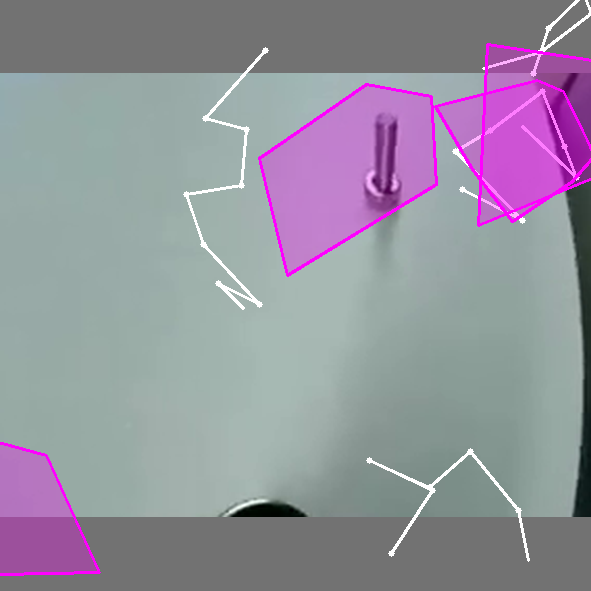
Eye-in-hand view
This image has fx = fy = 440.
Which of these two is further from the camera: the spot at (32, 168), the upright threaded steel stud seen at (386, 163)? It would be the spot at (32, 168).
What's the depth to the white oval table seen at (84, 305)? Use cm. That's 24cm.
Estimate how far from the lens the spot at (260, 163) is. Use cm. That's 27cm.
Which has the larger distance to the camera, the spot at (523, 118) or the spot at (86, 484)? Probably the spot at (523, 118).
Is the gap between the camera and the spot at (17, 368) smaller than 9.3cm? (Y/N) N
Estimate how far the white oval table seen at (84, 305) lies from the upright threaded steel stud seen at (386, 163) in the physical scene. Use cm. About 19cm.
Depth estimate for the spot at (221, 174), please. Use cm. Estimated at 27cm.
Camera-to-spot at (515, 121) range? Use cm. Close to 27cm.
